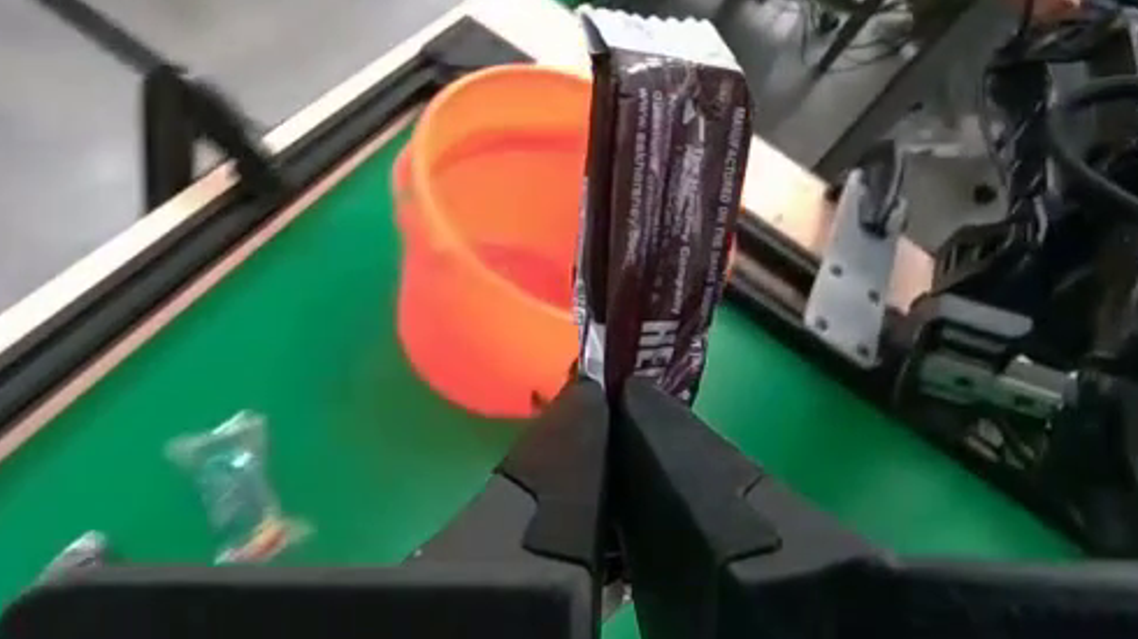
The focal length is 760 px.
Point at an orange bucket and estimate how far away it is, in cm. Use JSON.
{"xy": [493, 231], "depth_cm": 38.8}
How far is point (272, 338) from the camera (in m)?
0.357
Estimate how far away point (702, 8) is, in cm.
226.9
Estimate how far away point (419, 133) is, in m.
0.302
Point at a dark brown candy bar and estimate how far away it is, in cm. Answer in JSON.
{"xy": [658, 210], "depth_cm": 9.9}
